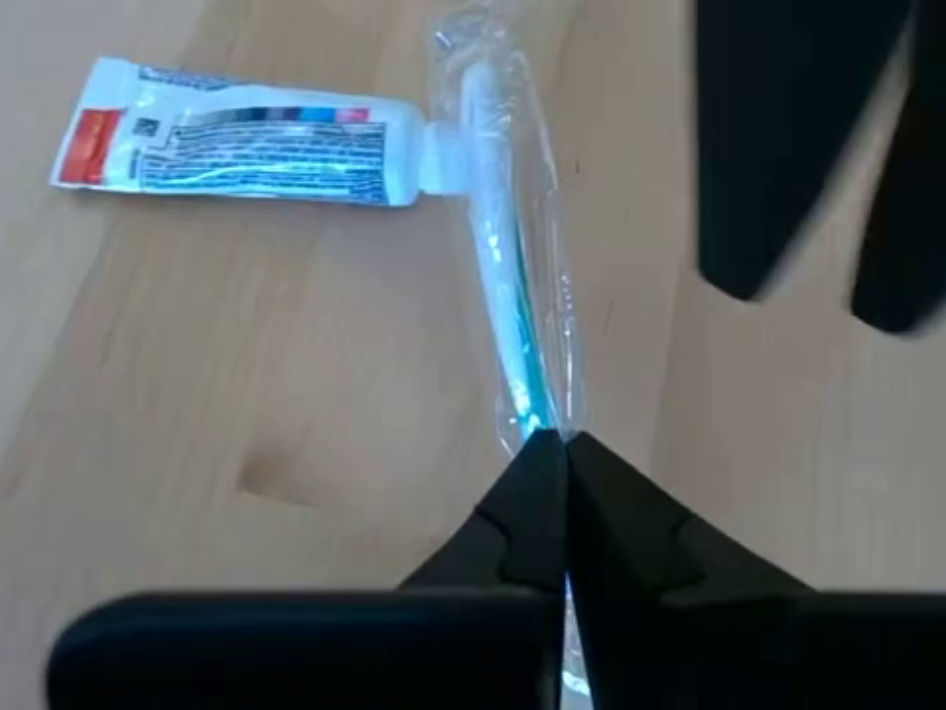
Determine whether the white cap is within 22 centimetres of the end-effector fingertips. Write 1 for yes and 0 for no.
1
